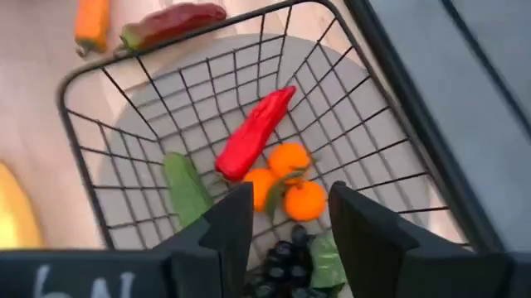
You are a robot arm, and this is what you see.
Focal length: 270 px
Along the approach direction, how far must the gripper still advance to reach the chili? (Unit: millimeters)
170 mm
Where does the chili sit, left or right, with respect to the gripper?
Left
